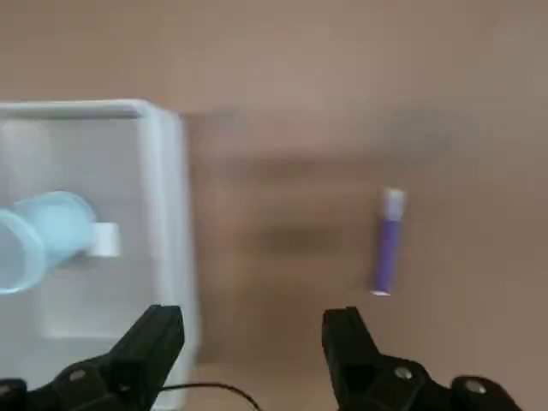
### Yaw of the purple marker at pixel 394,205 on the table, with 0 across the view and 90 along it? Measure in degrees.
roughly 87 degrees

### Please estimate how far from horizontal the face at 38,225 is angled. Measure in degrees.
roughly 84 degrees

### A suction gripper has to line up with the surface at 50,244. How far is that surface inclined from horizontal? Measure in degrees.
roughly 84 degrees

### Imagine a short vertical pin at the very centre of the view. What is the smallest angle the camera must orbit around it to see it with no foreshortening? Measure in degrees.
roughly 75 degrees

